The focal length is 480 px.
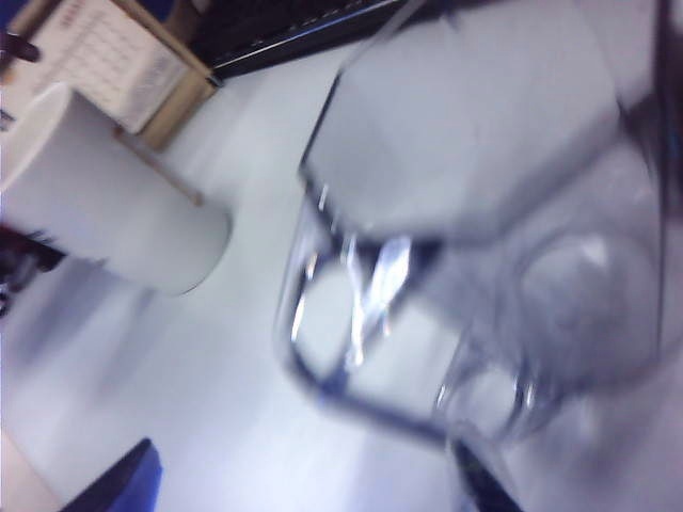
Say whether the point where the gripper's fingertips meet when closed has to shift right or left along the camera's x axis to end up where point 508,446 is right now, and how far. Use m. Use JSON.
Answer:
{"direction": "right", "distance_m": 0.061}

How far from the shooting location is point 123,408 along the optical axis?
0.29m

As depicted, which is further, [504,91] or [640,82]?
[504,91]

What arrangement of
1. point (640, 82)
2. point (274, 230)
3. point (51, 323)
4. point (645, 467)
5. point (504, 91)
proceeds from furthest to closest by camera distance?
point (51, 323) → point (274, 230) → point (504, 91) → point (640, 82) → point (645, 467)

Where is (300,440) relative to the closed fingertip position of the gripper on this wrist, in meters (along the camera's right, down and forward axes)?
(-0.011, 0.042, 0.111)

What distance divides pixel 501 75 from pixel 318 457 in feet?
0.66

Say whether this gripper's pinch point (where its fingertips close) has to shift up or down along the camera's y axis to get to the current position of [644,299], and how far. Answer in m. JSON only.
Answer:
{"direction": "up", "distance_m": 0.023}

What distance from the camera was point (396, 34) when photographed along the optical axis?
33.2cm

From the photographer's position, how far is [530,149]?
0.21 m

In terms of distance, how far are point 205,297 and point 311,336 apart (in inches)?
4.00

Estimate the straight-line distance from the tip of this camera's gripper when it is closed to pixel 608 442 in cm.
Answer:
9.8

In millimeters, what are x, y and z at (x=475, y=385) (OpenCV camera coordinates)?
(46, 47, 174)

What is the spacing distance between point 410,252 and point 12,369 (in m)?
0.46

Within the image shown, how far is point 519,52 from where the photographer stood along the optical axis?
24.9 cm

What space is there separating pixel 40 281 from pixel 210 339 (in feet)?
1.06

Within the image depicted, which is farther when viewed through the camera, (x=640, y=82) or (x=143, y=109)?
(x=143, y=109)

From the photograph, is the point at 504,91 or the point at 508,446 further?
the point at 504,91

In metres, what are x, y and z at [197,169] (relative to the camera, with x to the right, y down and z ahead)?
(-0.126, -0.072, 0.410)

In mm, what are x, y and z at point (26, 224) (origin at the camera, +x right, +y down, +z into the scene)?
(-162, -15, 245)

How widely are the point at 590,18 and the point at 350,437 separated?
8.72 inches

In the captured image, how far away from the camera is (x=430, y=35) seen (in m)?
0.31

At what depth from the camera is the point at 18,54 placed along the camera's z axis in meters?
0.42

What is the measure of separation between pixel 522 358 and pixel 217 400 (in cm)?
15.6

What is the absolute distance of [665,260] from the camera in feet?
0.52

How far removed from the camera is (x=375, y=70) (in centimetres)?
32.4

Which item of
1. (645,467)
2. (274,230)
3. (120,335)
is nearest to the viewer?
(645,467)

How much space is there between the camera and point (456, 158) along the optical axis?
0.24 meters
